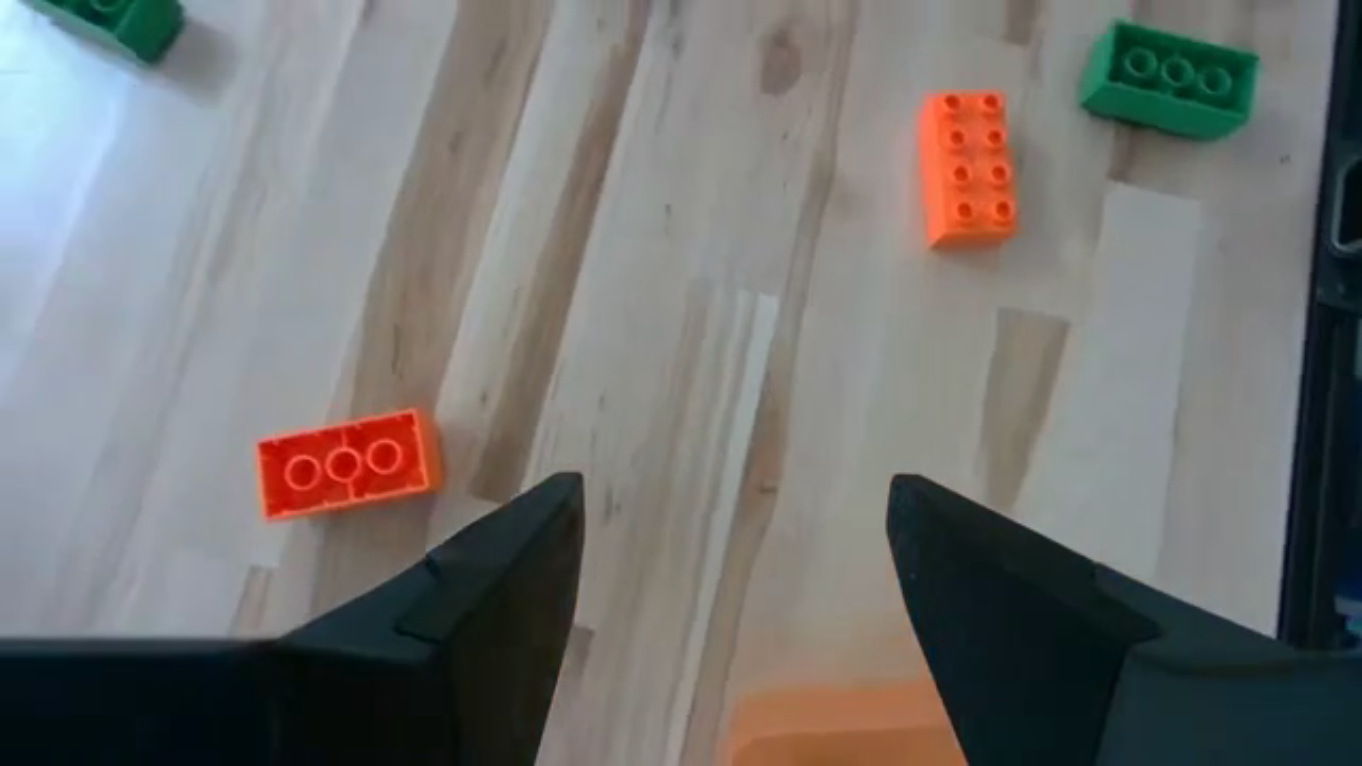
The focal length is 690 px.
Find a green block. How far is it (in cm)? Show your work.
Location: (1165, 81)
Endpoints: (1088, 62), (1253, 103)
Size in pixels = √((1253 − 1088)² + (103 − 62)²) = 170 px
Physical size ≈ 6.9 cm
Depth = focal length × physical size / size in pixels = 690 × 6.9 / 170 = 28.0 cm
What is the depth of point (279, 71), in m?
0.314
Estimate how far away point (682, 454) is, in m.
0.290
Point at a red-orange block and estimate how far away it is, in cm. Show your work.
Location: (343, 467)
Endpoints: (260, 482), (439, 447)
Size in pixels = √((439 − 260)² + (482 − 447)²) = 182 px
Physical size ≈ 6.8 cm
Depth = focal length × physical size / size in pixels = 690 × 6.8 / 182 = 25.8 cm
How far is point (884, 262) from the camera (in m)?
0.304
